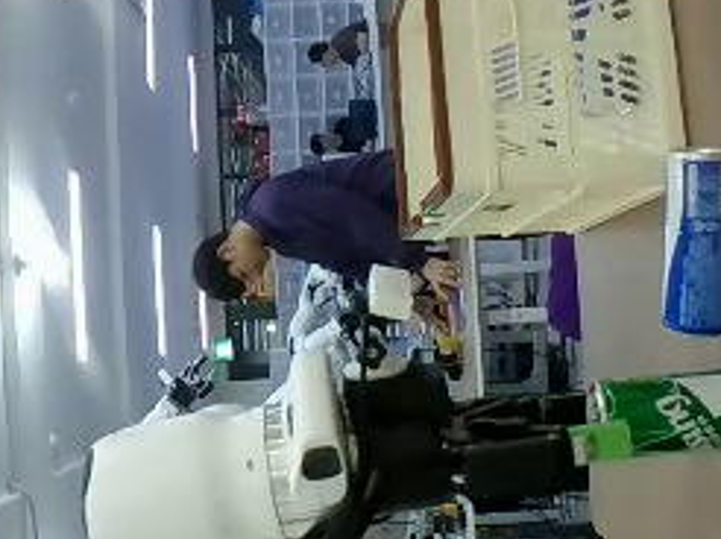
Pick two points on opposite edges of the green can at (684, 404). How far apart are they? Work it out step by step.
Real size ≈ 4.6 cm
Edge pixels: (682, 376), (688, 449)
Size in pixels = sqrt((688 - 682)^2 + (449 - 376)^2) = 73 px
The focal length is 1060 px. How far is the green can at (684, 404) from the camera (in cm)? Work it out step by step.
Depth = focal length * real size / size in pixels = 1060 * 4.6 / 73 = 66.8 cm
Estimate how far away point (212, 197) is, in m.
6.340
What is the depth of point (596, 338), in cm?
114.4
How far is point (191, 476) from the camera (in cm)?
65.2
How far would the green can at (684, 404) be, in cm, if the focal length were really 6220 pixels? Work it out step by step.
Depth = focal length * real size / size in pixels = 6220 * 4.6 / 73 = 391.9 cm
